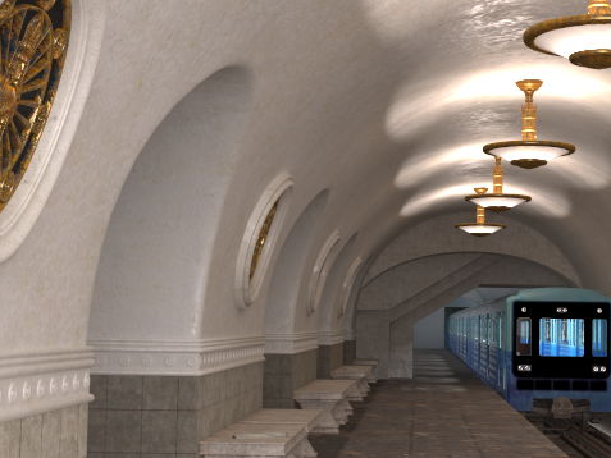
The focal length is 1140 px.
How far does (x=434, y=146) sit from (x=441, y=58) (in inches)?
205

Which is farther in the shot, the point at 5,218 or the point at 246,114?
the point at 246,114

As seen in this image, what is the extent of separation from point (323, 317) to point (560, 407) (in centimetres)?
517

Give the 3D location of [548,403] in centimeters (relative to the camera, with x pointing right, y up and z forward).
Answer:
(486, -350, 2237)

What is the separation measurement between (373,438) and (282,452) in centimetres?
556

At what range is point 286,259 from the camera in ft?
45.9

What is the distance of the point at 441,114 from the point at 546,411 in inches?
439

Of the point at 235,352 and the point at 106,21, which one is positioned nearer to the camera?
the point at 106,21

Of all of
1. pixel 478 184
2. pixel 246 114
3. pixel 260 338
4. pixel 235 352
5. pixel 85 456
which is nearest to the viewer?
pixel 85 456

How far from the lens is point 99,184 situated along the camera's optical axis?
17.1 feet

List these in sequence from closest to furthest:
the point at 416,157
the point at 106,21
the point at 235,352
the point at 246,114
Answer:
1. the point at 106,21
2. the point at 246,114
3. the point at 235,352
4. the point at 416,157

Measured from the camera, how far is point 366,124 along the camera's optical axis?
37.6 feet

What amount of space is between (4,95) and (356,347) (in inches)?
969

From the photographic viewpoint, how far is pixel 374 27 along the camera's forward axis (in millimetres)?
8269

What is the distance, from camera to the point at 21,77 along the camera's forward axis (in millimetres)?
3921

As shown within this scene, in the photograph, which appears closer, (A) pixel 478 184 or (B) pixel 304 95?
(B) pixel 304 95

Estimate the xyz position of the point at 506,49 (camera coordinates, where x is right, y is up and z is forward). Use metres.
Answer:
(1.91, 1.71, 10.66)

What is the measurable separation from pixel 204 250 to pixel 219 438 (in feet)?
4.63

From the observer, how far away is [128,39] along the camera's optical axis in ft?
15.8

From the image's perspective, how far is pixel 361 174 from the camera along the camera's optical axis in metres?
14.1

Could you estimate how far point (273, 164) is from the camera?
909 cm

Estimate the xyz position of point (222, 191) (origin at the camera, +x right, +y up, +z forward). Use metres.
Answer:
(-0.57, 0.26, 7.95)

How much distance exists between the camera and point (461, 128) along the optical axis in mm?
14723
